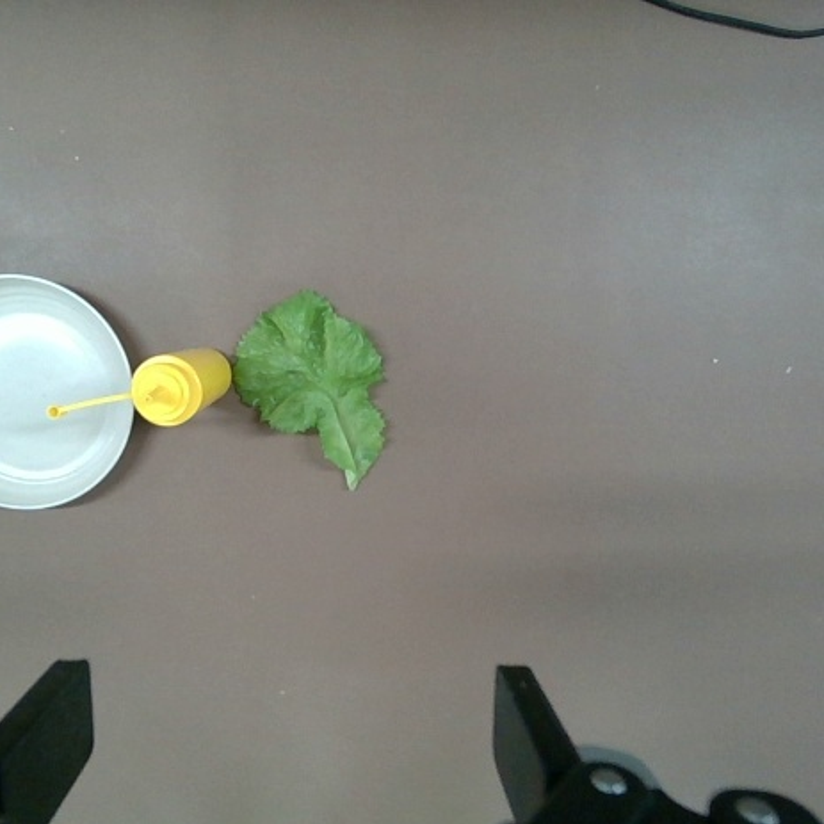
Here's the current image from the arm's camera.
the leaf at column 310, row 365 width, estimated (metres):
0.140
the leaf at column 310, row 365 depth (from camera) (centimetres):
58.3
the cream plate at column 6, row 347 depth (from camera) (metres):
0.590
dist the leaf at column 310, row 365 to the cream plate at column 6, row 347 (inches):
10.4
